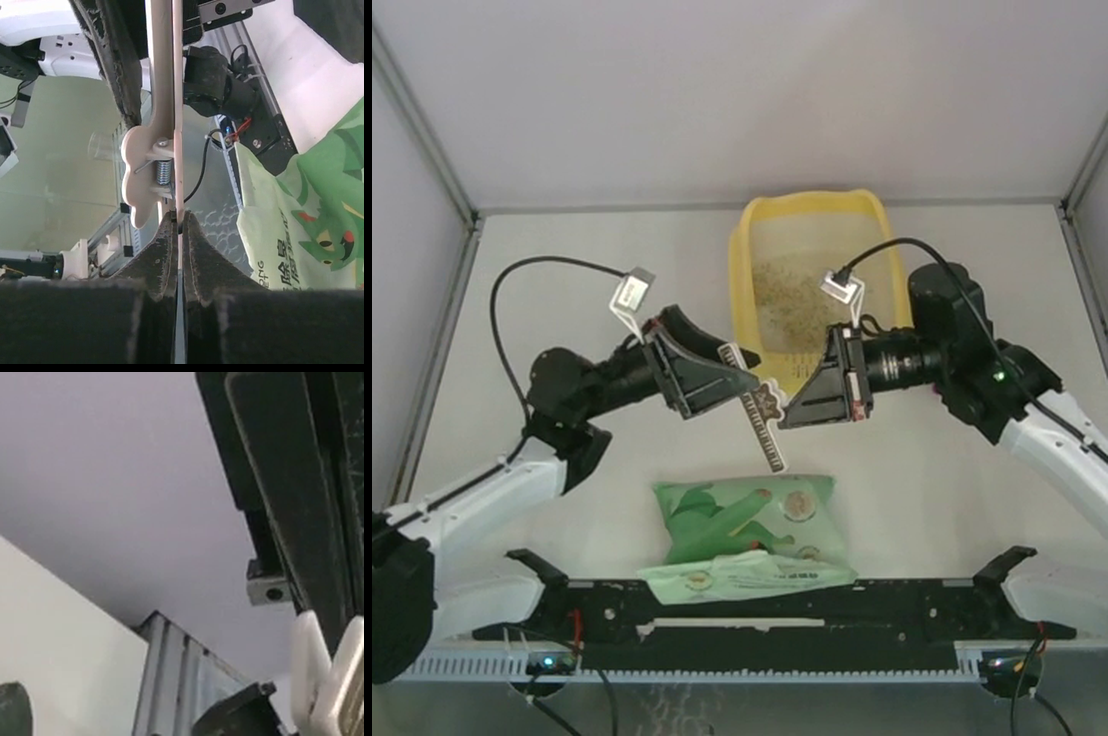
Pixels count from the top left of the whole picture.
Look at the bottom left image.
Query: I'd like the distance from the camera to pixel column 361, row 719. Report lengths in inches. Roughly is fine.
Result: That's 4 inches.
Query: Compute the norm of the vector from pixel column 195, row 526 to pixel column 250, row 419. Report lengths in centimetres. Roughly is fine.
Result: Best guess: 62 centimetres.
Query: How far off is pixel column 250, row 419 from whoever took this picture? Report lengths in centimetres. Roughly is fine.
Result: Depth: 20 centimetres.
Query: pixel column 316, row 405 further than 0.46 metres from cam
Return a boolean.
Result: false
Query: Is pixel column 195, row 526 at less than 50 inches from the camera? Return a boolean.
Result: true
